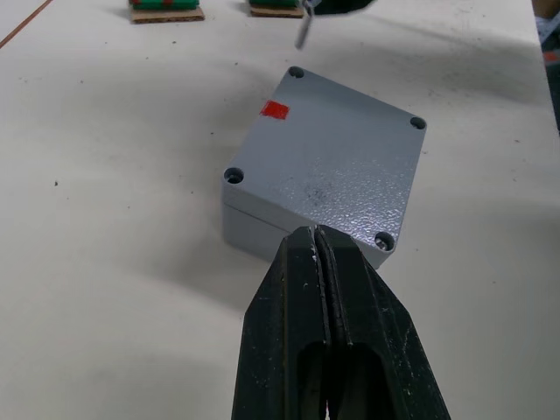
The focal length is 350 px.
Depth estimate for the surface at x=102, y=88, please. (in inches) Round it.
The camera is 8 in from the surface at x=102, y=88.
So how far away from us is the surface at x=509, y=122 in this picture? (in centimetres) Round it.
Looks like 26 cm.
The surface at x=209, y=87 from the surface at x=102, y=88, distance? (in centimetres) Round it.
Roughly 6 cm in a straight line.
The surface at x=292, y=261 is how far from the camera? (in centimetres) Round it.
The camera is 7 cm from the surface at x=292, y=261.
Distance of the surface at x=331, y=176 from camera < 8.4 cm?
no
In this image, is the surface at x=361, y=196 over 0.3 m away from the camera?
no
